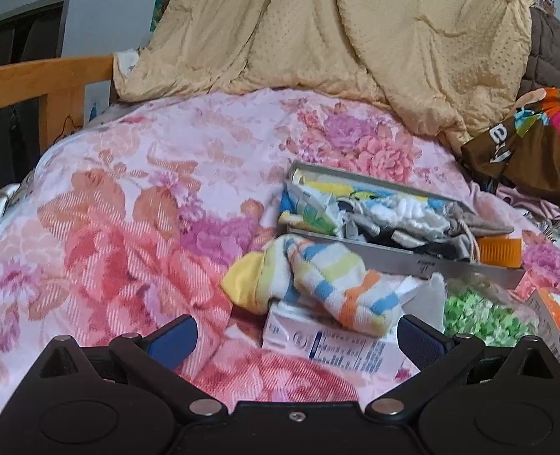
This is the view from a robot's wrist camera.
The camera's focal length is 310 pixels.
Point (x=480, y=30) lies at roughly 70.0 cm from the camera.
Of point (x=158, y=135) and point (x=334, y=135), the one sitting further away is point (x=334, y=135).
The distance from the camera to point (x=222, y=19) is 82.3 cm.
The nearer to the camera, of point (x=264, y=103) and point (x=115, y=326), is point (x=115, y=326).
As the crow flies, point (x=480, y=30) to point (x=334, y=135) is 68.3 cm.
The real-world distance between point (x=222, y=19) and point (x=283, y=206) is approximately 80.8 cm.
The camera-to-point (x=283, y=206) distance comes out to 37.3 cm.
